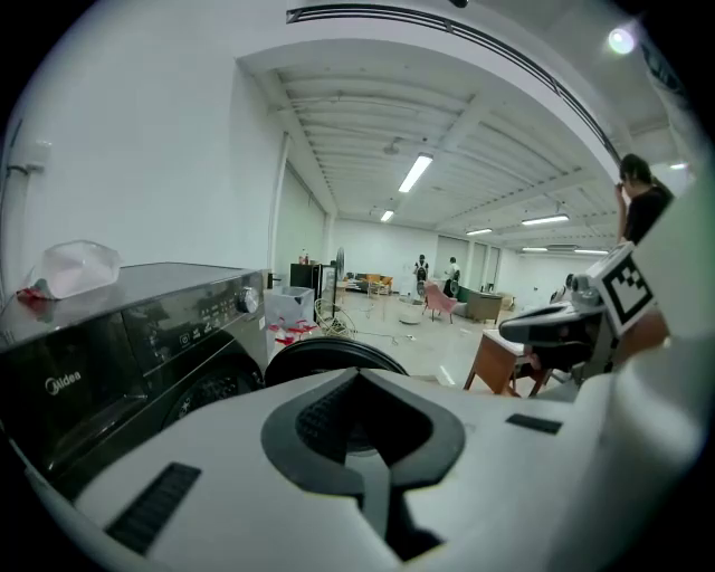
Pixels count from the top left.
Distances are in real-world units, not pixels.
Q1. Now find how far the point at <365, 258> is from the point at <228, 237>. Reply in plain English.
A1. The point at <228, 237> and the point at <365, 258> are 4.98m apart.

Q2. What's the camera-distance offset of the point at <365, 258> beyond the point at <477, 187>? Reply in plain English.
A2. From the camera, the point at <365, 258> is more distant than the point at <477, 187> by 3.25m.

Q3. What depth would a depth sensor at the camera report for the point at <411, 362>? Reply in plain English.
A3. The point at <411, 362> sits 2.06m from the camera.

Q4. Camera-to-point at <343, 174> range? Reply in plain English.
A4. Along the camera's viewing axis, the point at <343, 174> is 3.20m out.

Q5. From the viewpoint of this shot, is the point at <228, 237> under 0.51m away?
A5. no

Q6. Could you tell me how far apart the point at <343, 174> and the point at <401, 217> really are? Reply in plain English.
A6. distance from the point at <343, 174> to the point at <401, 217> is roughly 2.97m

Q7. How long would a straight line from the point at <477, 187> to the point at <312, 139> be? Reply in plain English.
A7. Between the point at <477, 187> and the point at <312, 139>, the distance is 3.17m.

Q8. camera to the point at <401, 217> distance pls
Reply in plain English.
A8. From where the picture was taken, the point at <401, 217> is about 5.54m away.

